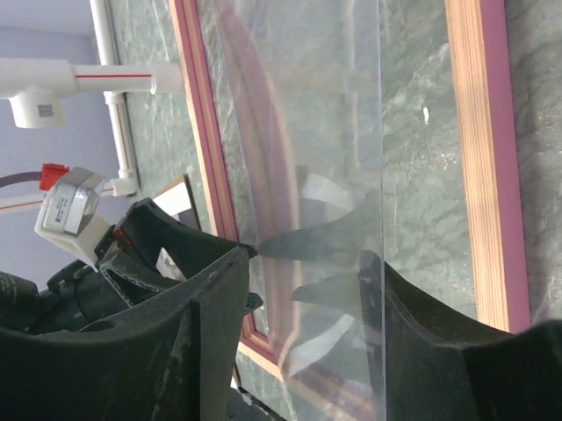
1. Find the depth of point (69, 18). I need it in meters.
0.849 meters
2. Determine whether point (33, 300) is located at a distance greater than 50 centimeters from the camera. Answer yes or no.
No
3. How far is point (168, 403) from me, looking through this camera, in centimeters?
7.3 centimeters
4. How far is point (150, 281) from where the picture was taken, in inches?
11.5 inches
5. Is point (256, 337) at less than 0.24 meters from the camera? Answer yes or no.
No
